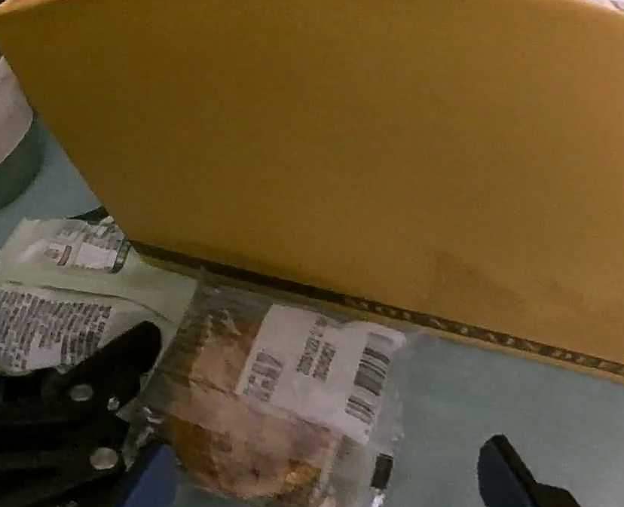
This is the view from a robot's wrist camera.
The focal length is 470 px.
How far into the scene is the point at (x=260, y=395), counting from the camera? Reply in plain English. The depth of the point at (x=260, y=395) is 12 centimetres.
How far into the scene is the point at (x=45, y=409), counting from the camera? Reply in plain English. The depth of the point at (x=45, y=409) is 10 centimetres.
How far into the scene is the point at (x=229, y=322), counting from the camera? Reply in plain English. The depth of the point at (x=229, y=322) is 13 centimetres.
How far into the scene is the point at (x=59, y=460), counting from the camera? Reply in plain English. The depth of the point at (x=59, y=460) is 9 centimetres.
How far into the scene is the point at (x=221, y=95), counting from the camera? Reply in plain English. The depth of the point at (x=221, y=95) is 9 centimetres.
